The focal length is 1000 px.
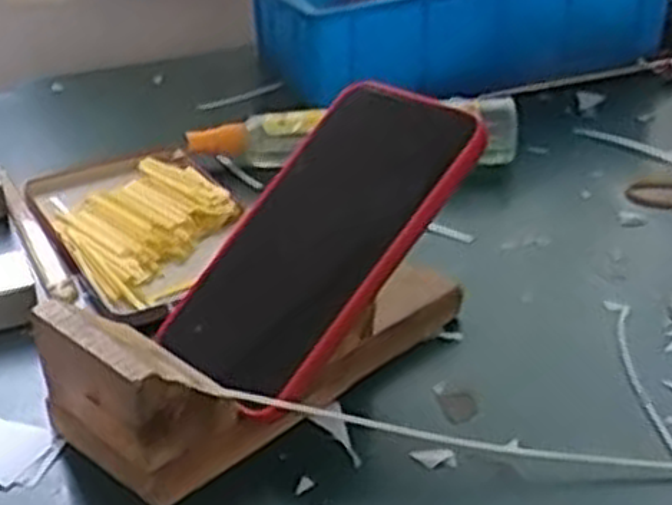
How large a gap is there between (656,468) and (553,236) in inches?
7.77

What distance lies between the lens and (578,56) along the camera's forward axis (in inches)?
31.42

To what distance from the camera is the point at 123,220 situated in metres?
0.61

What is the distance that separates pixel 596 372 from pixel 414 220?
0.12 m

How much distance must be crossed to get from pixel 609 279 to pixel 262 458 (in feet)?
0.76

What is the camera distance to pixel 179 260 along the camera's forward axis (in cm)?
59.1

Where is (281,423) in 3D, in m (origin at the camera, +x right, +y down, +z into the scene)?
(-0.025, 0.072, 0.422)

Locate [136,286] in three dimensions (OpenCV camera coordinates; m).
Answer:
(-0.113, 0.019, 0.553)

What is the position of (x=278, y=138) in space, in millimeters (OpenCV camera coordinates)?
(-42, -76, 685)

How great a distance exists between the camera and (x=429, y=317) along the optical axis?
508mm

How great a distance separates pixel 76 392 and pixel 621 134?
0.46 meters

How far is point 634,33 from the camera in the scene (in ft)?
2.66

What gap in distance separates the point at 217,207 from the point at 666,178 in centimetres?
28.3

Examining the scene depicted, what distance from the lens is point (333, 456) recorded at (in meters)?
0.44

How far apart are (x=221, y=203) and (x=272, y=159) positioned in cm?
7.8

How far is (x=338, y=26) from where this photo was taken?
727 millimetres

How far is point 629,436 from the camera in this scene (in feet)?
1.50

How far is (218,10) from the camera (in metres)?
1.15
